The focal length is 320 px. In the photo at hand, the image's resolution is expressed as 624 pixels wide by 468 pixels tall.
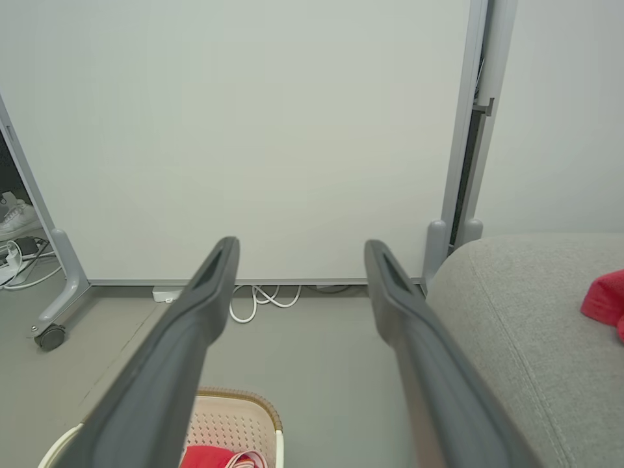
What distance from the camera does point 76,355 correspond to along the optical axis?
72.9 cm

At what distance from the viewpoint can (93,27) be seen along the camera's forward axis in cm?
56.6

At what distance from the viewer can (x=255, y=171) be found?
68.9 cm

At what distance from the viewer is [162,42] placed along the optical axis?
575 mm

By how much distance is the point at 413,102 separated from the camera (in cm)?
61.0

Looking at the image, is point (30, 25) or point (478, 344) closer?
point (478, 344)

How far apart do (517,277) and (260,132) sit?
20.30 inches

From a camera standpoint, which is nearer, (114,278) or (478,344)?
(478,344)

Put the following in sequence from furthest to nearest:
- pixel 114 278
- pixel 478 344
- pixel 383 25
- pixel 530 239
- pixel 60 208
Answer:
pixel 114 278, pixel 60 208, pixel 383 25, pixel 530 239, pixel 478 344

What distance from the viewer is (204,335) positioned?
3.04 inches

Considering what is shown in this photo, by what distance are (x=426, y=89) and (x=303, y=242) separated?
0.42 m

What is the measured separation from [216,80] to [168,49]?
0.336 ft

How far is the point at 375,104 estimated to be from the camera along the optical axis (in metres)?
0.61

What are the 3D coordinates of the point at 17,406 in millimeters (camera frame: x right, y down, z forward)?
(-616, 361, 615)

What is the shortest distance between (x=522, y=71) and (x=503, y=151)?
14.9cm

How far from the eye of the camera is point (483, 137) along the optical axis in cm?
63.5

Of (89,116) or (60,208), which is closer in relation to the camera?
(89,116)

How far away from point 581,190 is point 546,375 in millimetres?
598

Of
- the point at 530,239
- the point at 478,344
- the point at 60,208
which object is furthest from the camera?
the point at 60,208

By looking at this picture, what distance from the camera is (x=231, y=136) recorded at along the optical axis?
655mm

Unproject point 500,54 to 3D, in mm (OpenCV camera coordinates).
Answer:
(339, -324, 562)

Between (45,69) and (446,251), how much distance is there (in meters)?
0.96

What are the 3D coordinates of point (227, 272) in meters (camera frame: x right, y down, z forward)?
(-0.025, 0.011, 0.091)
